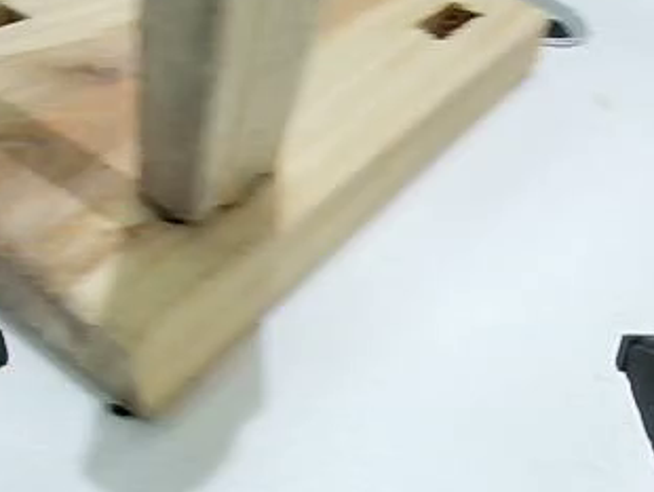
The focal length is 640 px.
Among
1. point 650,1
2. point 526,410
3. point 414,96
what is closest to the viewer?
point 526,410

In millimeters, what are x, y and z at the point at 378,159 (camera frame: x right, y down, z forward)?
(14, -24, 184)

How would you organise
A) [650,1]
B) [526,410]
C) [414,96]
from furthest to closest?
[650,1]
[414,96]
[526,410]

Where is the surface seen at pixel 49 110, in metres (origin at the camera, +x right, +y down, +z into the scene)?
(-0.072, -0.035, 0.170)

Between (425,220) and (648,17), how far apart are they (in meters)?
0.245

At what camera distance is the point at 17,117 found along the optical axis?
16.6cm

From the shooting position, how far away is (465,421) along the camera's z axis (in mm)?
148

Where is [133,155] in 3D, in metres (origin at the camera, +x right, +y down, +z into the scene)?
(-0.049, -0.022, 0.163)

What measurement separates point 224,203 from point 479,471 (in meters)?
0.085

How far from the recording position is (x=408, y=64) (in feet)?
0.730

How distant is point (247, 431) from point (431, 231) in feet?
0.297

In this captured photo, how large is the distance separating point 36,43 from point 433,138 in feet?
0.407

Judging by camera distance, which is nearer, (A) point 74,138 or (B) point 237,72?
(B) point 237,72

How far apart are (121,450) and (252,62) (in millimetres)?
80

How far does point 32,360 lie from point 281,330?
0.186ft

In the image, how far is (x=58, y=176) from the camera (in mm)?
152

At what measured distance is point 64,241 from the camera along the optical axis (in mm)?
137

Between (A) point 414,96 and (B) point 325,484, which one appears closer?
(B) point 325,484

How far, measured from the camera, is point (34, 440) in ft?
0.400

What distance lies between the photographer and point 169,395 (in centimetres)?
13.7

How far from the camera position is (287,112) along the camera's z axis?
0.153 metres

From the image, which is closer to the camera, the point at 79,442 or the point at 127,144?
the point at 79,442

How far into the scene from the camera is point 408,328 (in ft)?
0.545
